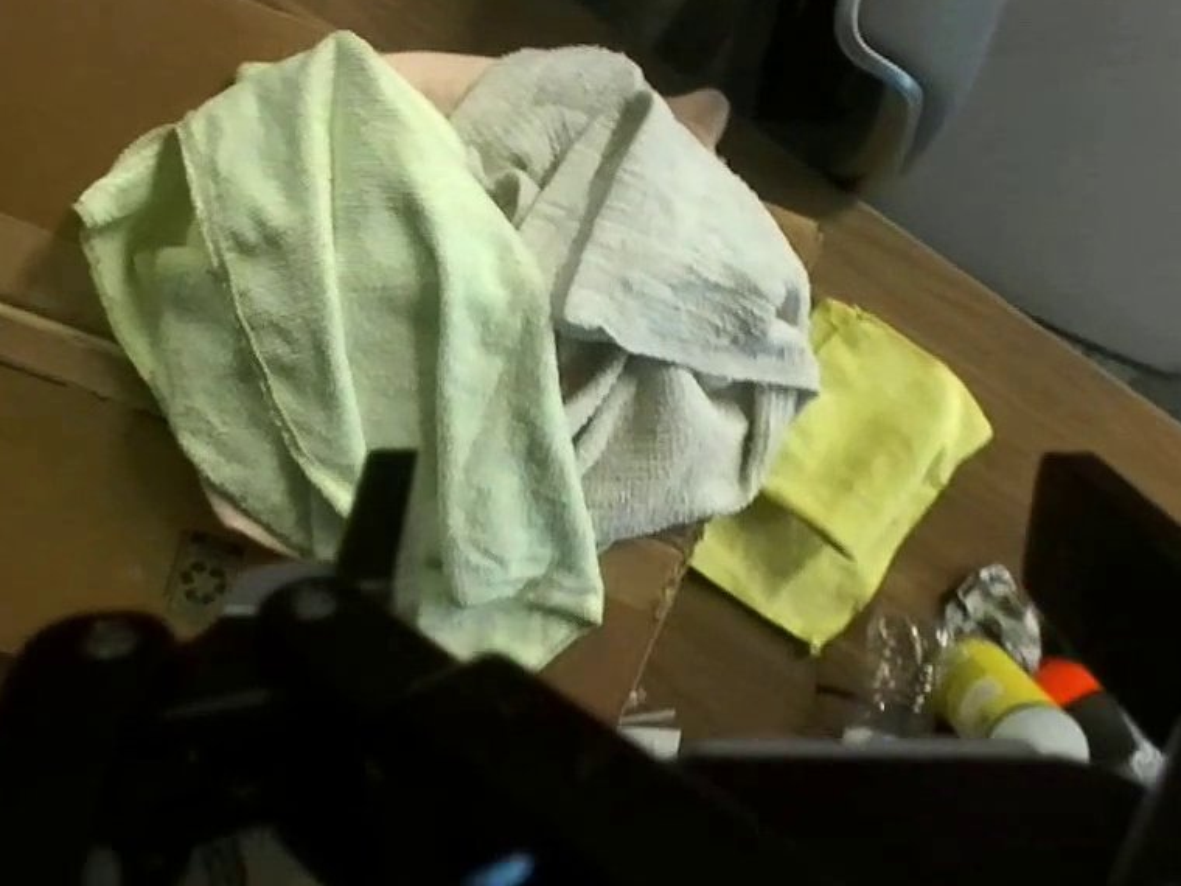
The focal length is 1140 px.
Can you estimate how long the whitish-grey cloth at (x=681, y=237) is? 9.3 inches.
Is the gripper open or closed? The gripper is open.
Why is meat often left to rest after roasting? Resting helps the meat keep its juices when it is cut.
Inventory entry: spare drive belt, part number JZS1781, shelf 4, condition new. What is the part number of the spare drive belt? JZS1781
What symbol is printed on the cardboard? A recycling symbol
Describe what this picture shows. A robot gripper's view of crumpled cloths in pale green, grey and yellow lying on cardboard and a brown wooden surface, with a few small items at the lower right.
